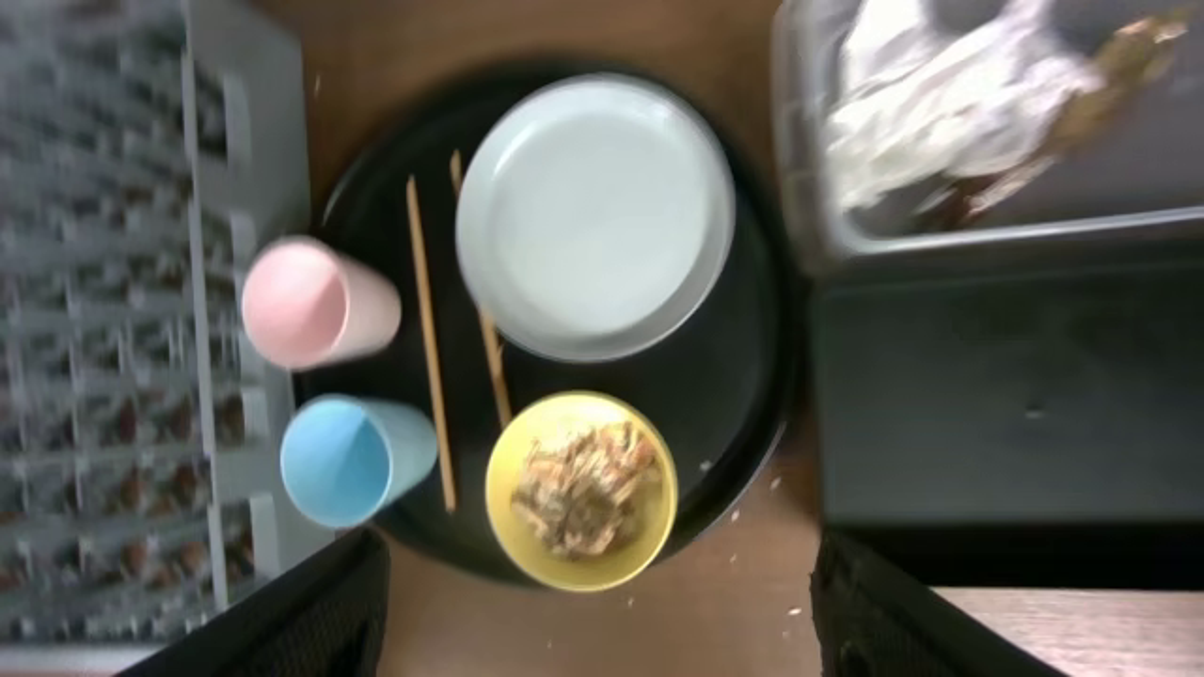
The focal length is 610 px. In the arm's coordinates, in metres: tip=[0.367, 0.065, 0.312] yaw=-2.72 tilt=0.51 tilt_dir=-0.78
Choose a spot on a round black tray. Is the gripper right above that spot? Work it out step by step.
Round black tray: at (708, 382)
Going straight down, the gripper lands at: (694, 413)
Gap right in the picture ≈ 0.008 m
Gap up in the picture ≈ 0.020 m
Picture right, in the arm's axes = (cos(yaw), sin(yaw)) = (cos(-2.72), sin(-2.72)) = (-0.912, -0.409)
Picture up, in the arm's axes = (-sin(yaw), cos(yaw)) = (0.409, -0.912)
Move = gap right * picture right + gap up * picture up = 0.008 * (-0.912, -0.409) + 0.020 * (0.409, -0.912) = (0.001, -0.022) m
New position = tip + move = (0.367, 0.065) + (0.001, -0.022) = (0.368, 0.043) m
Length of the move = sqrt(0.001^2 + (-0.022)^2) = 0.022 m
Lined up (within 0.02 m)? 0.022 >= 0.02, so no
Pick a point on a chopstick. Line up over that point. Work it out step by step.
Chopstick: at (411, 188)
Going straight down, the gripper lands at: (694, 413)
Gap right in the picture ≈ -0.208 m
Gap up in the picture ≈ 0.161 m
Picture right, in the arm's axes = (cos(yaw), sin(yaw)) = (cos(-2.72), sin(-2.72)) = (-0.912, -0.409)
Picture up, in the arm's axes = (-sin(yaw), cos(yaw)) = (0.409, -0.912)
Move = gap right * picture right + gap up * picture up = -0.208 * (-0.912, -0.409) + 0.161 * (0.409, -0.912) = (0.256, -0.062) m
New position = tip + move = (0.367, 0.065) + (0.256, -0.062) = (0.623, 0.003) m
Length of the move = sqrt(0.256^2 + (-0.062)^2) = 0.263 m
Lined up before moving (within 0.02 m)? 0.263 >= 0.02, so no
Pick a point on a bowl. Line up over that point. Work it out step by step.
Bowl: at (587, 574)
Going straight down, the gripper lands at: (694, 413)
Gap right in the picture ≈ -0.066 m
Gap up in the picture ≈ -0.102 m
Picture right, in the arm's axes = (cos(yaw), sin(yaw)) = (cos(-2.72), sin(-2.72)) = (-0.912, -0.409)
Picture up, in the arm's axes = (-sin(yaw), cos(yaw)) = (0.409, -0.912)
Move = gap right * picture right + gap up * picture up = -0.066 * (-0.912, -0.409) + (-0.102) * (0.409, -0.912) = (0.018, 0.120) m
New position = tip + move = (0.367, 0.065) + (0.018, 0.120) = (0.385, 0.185) m
Length of the move = sqrt(0.018^2 + 0.120^2) = 0.121 m
Lined up before moving (within 0.02 m)? 0.121 >= 0.02, so no
